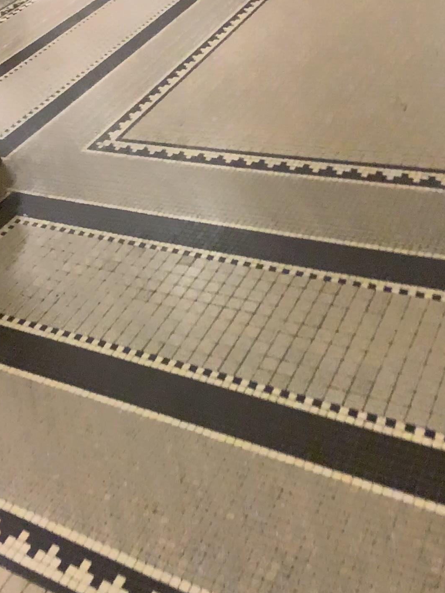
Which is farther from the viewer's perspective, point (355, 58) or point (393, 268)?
point (355, 58)

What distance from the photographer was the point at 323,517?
1273mm

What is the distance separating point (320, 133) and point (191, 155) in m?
0.47

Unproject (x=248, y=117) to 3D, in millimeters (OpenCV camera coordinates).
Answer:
(99, -689, 2599)

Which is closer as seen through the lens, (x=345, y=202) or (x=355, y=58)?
(x=345, y=202)

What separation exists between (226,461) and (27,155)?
1752 mm

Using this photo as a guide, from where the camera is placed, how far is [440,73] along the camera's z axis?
264 cm

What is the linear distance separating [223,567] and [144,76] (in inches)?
96.2

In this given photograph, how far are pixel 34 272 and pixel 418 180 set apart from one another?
4.00ft

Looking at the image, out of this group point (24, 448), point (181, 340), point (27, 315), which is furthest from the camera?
point (27, 315)

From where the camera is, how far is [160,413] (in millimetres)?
1546

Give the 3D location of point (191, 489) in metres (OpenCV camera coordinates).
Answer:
(-0.06, 0.40, 1.37)

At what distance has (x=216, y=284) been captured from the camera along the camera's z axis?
1.86 metres

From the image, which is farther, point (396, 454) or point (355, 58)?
point (355, 58)

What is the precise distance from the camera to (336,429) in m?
1.42

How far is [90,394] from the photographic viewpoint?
162cm

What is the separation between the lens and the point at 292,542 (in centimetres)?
124

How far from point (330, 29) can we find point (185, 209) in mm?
1497

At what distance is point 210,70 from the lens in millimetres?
3024

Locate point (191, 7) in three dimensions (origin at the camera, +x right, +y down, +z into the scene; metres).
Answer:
(-0.17, -1.60, 3.73)

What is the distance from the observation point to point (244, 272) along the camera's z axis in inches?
74.3

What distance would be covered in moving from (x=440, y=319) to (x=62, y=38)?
9.78ft

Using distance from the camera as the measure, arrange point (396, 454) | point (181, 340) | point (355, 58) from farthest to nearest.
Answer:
point (355, 58) → point (181, 340) → point (396, 454)
